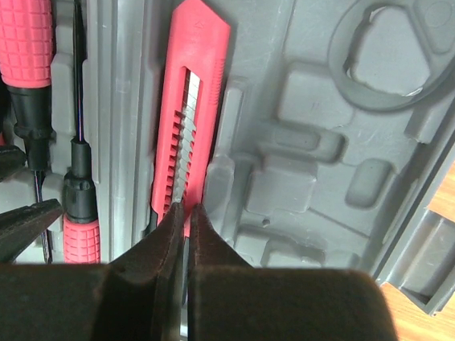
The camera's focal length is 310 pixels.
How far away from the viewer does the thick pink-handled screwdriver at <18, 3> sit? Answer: 102 millimetres.
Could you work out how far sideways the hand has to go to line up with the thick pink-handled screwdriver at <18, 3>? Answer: 55 millimetres left.
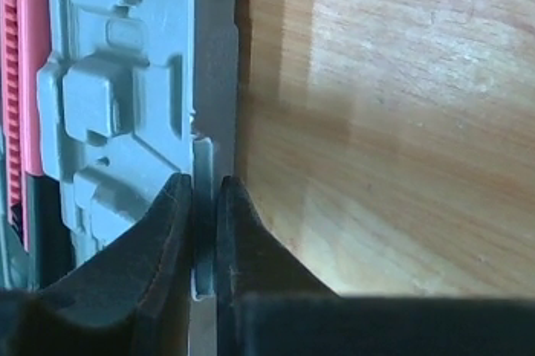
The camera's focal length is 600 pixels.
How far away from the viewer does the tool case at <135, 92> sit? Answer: 177 millimetres.
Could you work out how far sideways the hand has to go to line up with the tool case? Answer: 23 millimetres left.
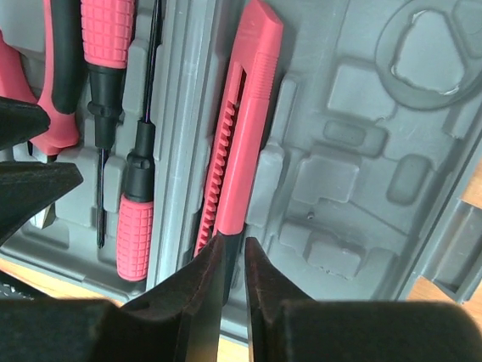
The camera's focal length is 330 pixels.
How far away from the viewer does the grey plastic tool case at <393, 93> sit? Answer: 139 millimetres.
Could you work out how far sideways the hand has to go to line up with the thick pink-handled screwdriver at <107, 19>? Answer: 56 millimetres left.
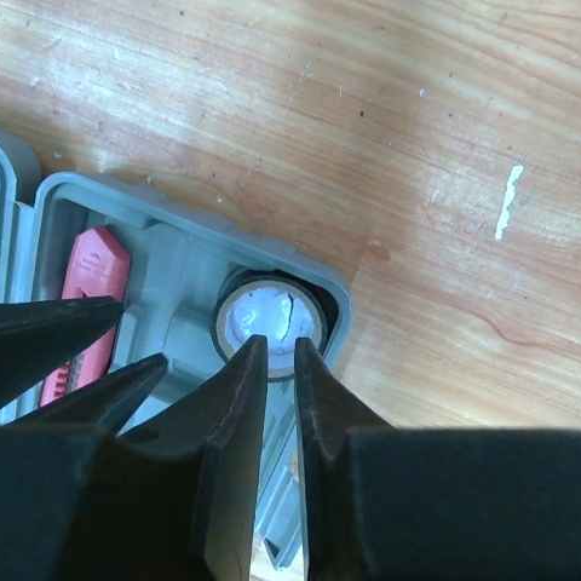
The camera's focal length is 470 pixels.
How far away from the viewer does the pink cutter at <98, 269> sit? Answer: 185 millimetres.
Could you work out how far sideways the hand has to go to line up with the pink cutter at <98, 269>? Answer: 73 millimetres left.
